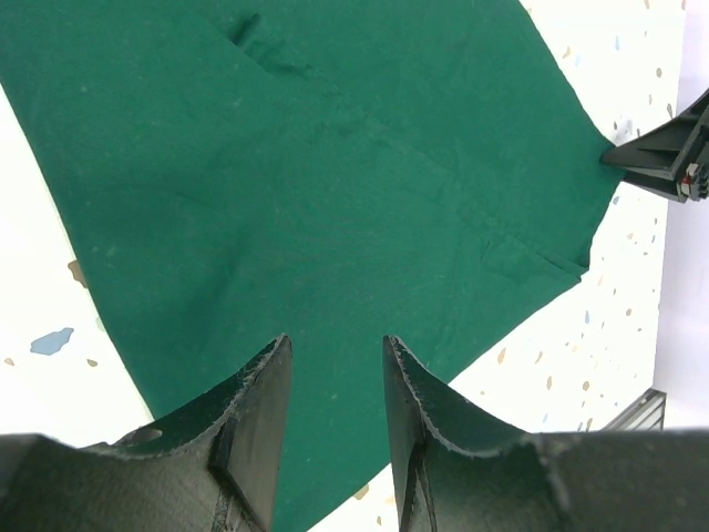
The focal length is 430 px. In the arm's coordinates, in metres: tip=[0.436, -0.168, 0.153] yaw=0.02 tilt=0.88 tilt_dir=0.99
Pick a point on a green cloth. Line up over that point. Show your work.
Green cloth: at (338, 176)
Spot straight below the gripper: (221, 283)
Gap right in the image ≈ 0.082 m
Gap up in the image ≈ 0.064 m
Image right, in the arm's axes = (cos(yaw), sin(yaw)) = (cos(0.02), sin(0.02)) = (1.000, 0.020)
Image up, in the arm's axes = (-sin(yaw), cos(yaw)) = (-0.020, 1.000)
Move = gap right · image right + gap up · image up = 0.082 · (1.000, 0.020) + 0.064 · (-0.020, 1.000) = (0.081, 0.066) m
Target = tip + move = (0.436, -0.168) + (0.081, 0.066) = (0.517, -0.102) m
Length of the move = √(0.081² + 0.066²) = 0.104 m
Already lined up (within 0.02 m)? 0.104 ≥ 0.02, so no
